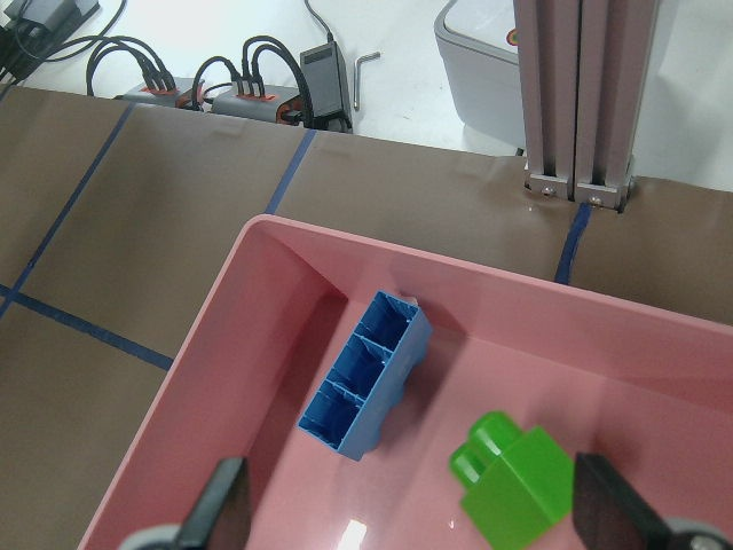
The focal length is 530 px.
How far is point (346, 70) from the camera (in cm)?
61.7
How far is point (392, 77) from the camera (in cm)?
59.0
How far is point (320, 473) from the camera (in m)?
0.354
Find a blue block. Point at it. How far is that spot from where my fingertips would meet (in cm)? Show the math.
Where the fingertips would meet: pixel (407, 466), depth ~ 16.0 cm
Blue block: pixel (362, 386), depth ~ 33.6 cm
Ahead = object depth - fingertip depth = 33.6 - 16.0 = 17.6 cm
Right of the fingertips ~ -1.6 cm
Down from the fingertips ~ 1.3 cm
Total distance = sqrt(ahead**2 + right**2 + down**2) = sqrt(17.6**2 + (-1.6)**2 + 1.3**2) = 17.7 cm
